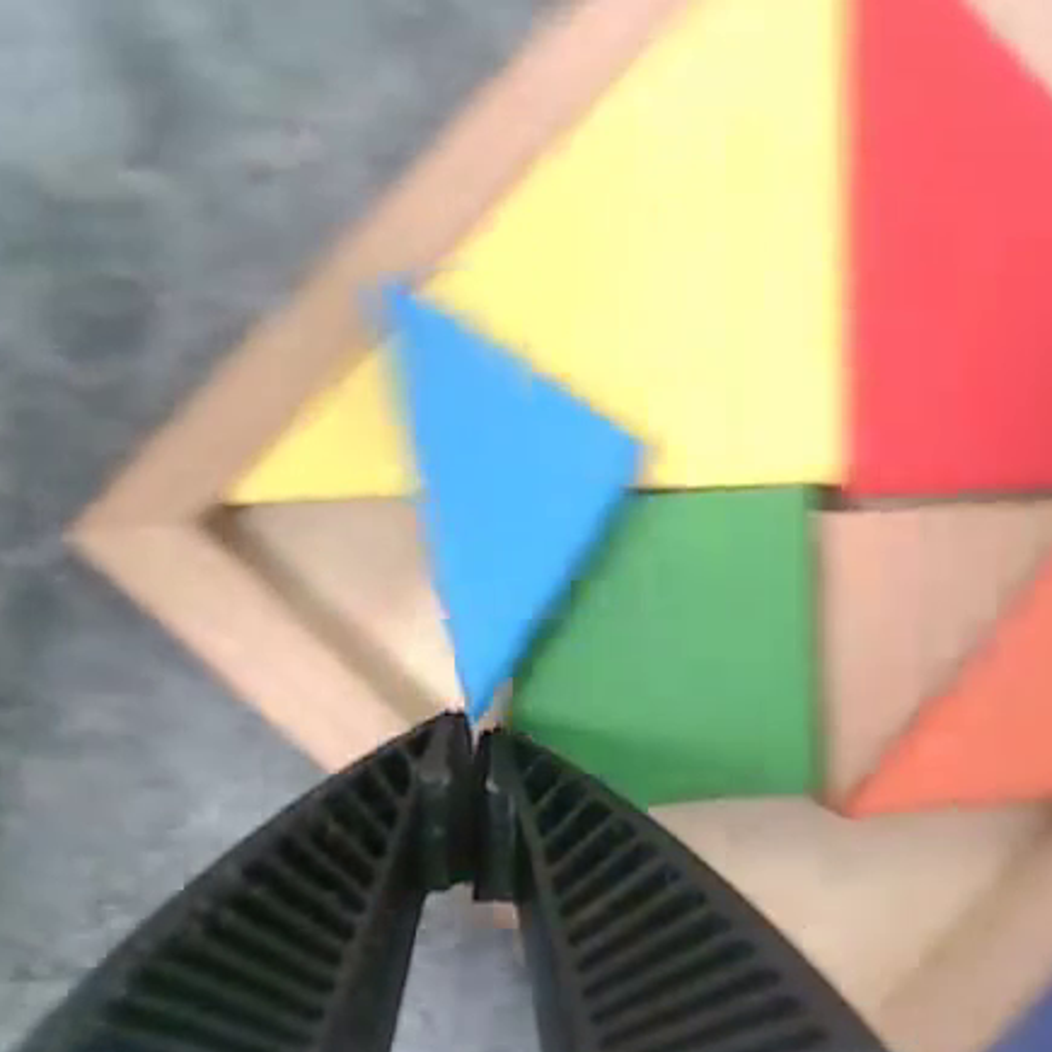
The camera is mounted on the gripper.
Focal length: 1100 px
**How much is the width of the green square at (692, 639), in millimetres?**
34 mm

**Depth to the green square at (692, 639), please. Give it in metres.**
0.128 m

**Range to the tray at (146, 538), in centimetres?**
12.3 cm

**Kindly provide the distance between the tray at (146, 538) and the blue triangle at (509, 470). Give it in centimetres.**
4.1 cm

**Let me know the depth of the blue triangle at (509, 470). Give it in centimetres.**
12.4 cm

